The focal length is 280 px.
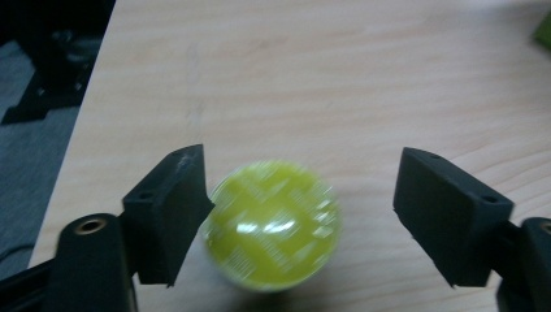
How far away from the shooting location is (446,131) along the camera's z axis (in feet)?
0.600

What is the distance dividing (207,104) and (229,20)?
120 millimetres

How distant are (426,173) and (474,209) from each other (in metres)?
0.020

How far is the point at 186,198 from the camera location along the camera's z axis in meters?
0.083

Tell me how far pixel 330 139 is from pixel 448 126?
3.17 inches

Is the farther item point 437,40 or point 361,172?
point 437,40

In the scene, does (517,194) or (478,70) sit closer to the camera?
(517,194)

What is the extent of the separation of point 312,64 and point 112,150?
0.521 feet

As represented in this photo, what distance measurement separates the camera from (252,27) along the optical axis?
0.264m

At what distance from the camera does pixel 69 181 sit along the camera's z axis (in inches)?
6.45

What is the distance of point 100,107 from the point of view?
20.1 centimetres

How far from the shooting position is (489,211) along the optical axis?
0.220ft

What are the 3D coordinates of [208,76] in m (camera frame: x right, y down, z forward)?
(-0.053, -0.063, 0.221)

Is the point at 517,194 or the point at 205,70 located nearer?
the point at 517,194

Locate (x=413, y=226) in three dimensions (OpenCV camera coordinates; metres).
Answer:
(0.046, 0.023, 0.093)

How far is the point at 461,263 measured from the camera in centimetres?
7.2

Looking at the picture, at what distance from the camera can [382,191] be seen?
6.20 inches

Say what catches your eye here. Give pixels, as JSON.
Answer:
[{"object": "yellow-green foil-topped capsule", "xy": [273, 225]}]
